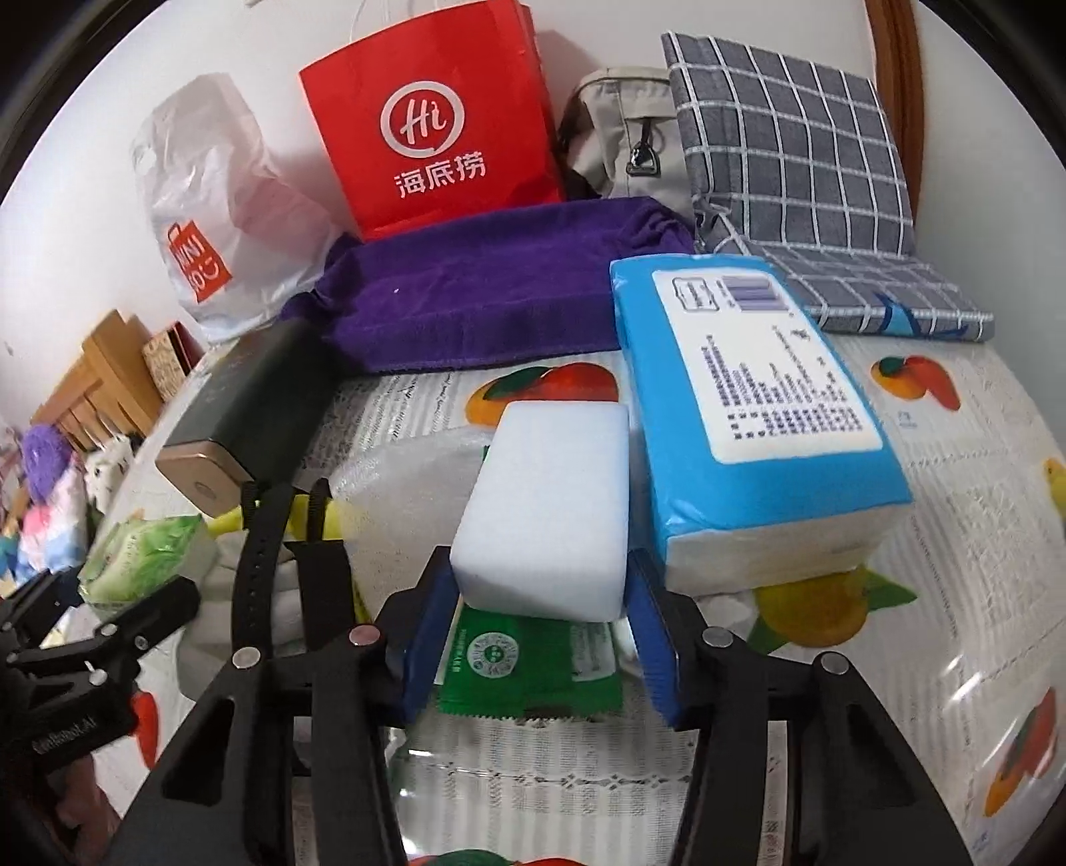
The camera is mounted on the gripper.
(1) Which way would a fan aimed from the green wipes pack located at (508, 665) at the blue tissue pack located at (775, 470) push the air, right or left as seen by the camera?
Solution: right
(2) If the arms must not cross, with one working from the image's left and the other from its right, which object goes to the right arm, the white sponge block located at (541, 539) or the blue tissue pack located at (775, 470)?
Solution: the blue tissue pack
